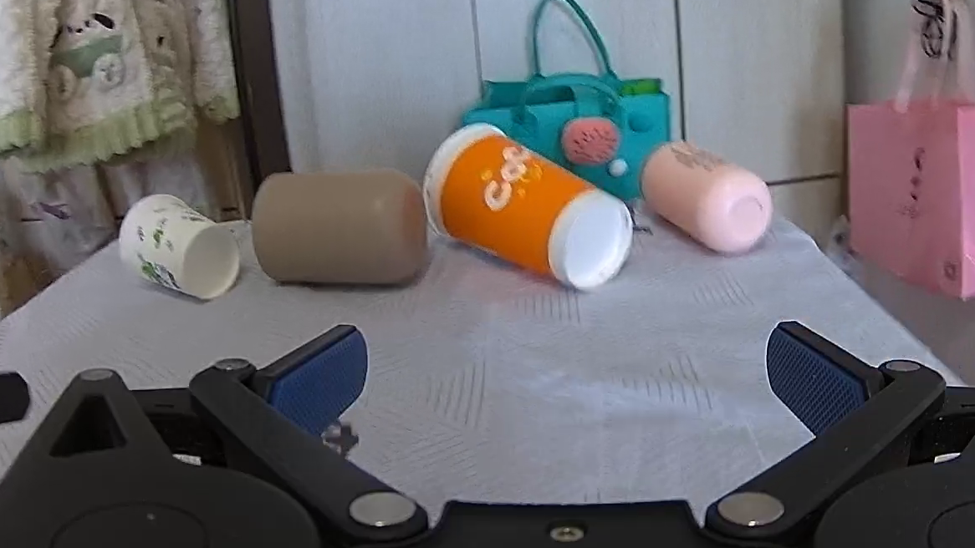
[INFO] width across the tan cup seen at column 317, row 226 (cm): 7
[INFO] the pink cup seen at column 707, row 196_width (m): 0.06
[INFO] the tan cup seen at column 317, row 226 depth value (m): 0.38
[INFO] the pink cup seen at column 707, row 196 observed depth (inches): 16
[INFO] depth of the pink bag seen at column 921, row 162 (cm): 82
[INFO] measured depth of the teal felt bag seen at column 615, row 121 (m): 0.88
